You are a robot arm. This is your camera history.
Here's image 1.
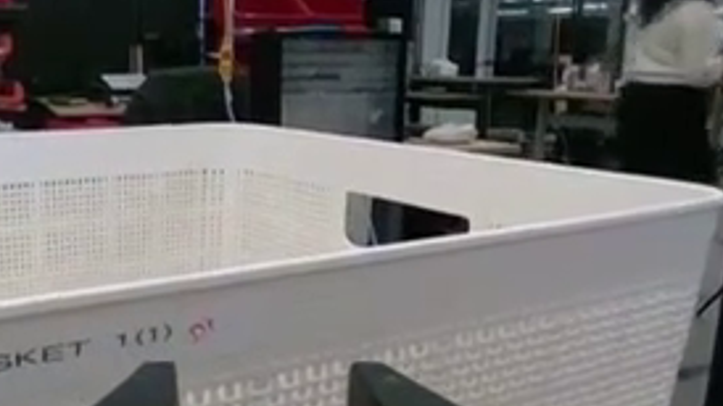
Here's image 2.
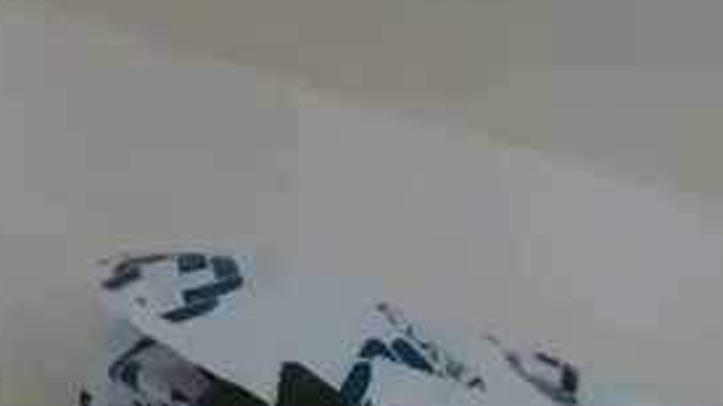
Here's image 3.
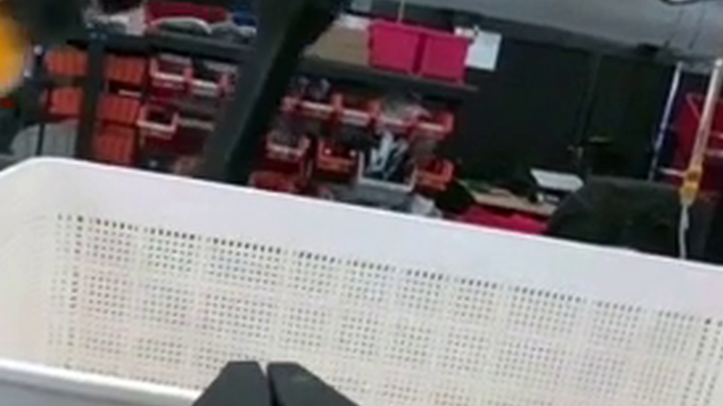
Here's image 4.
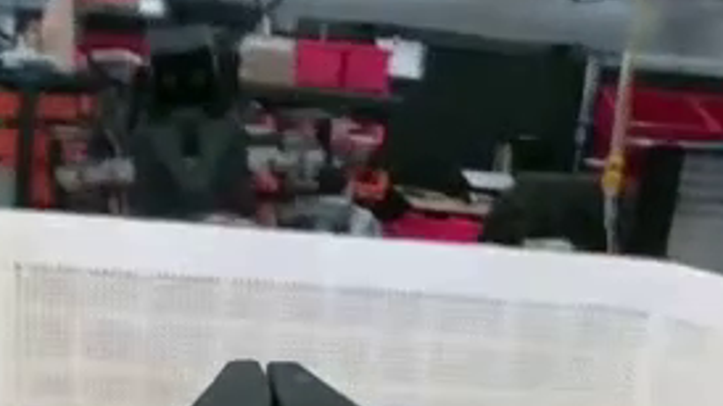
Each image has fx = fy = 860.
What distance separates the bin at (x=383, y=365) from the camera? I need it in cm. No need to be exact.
44
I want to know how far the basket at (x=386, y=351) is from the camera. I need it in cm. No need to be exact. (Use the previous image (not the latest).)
42
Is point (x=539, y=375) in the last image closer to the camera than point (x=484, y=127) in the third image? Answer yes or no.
Yes.
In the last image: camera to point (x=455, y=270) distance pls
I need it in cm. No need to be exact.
45
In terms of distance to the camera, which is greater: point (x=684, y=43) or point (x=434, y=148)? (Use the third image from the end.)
point (x=684, y=43)
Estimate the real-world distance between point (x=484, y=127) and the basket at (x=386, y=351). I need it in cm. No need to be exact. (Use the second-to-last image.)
342
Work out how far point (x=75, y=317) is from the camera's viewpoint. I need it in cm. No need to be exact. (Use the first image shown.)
16
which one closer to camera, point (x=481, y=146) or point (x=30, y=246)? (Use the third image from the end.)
point (x=30, y=246)
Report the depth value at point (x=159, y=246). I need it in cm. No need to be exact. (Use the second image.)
19
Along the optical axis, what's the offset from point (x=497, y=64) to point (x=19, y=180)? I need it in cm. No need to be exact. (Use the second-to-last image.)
-348
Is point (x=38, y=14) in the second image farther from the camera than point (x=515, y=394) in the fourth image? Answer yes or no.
No.
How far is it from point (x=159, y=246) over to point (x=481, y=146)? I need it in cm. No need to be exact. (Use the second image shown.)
9
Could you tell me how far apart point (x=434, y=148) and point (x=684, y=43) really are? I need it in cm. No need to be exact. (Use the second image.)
9
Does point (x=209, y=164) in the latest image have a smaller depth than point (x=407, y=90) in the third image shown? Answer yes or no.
Yes.
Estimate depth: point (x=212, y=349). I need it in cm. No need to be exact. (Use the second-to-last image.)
41
